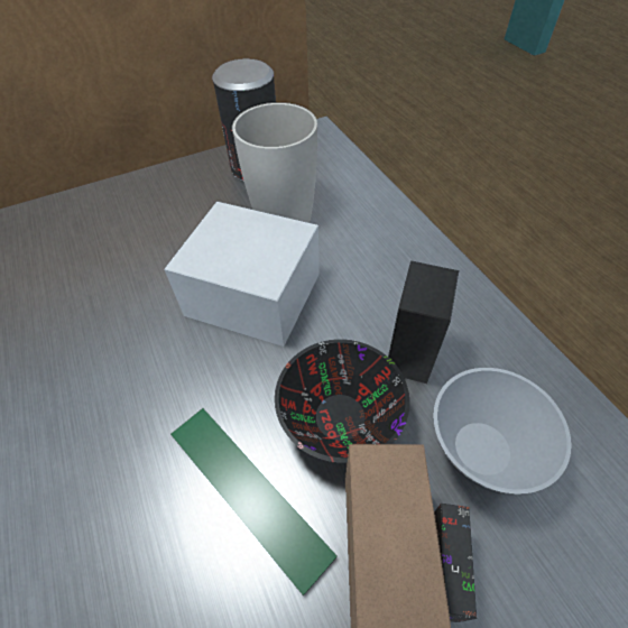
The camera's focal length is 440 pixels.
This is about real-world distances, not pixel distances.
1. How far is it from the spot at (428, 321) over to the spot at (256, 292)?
13.8 cm
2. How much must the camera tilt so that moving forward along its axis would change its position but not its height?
53 deg
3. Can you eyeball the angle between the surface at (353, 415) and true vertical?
90 deg
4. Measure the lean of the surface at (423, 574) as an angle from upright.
90 deg
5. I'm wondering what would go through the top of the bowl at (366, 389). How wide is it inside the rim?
9.4 cm
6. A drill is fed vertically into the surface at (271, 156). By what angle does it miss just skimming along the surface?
1 deg
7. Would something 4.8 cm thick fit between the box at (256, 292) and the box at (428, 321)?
yes
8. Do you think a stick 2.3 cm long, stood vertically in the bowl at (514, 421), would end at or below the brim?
yes
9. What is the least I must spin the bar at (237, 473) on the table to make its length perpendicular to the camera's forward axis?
45 deg
